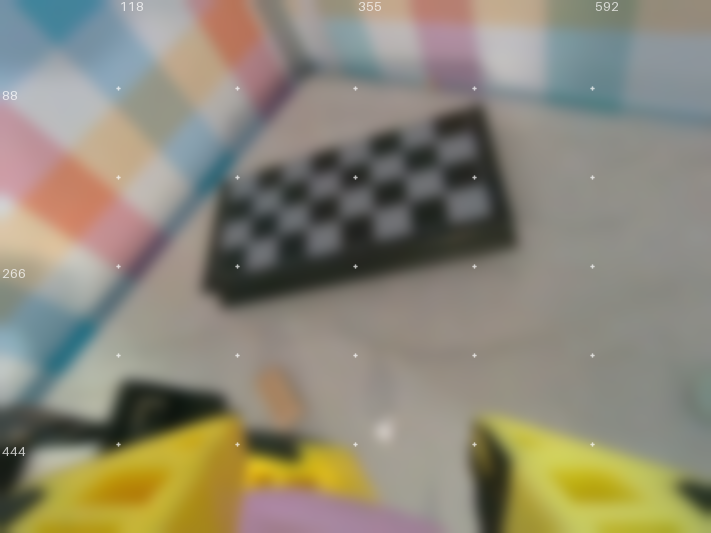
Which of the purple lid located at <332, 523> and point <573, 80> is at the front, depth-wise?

The purple lid located at <332, 523>.

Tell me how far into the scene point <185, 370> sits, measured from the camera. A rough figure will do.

532 millimetres.

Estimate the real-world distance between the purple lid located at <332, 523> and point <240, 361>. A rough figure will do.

431 millimetres.

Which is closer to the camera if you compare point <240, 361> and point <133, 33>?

Point <240, 361>.

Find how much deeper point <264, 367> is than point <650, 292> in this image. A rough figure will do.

101 millimetres.

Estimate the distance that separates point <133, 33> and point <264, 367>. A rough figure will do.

470 millimetres.

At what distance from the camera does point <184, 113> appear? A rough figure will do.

682 millimetres.

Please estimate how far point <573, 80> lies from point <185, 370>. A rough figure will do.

574 millimetres.

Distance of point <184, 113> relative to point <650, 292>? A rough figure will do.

646 millimetres.

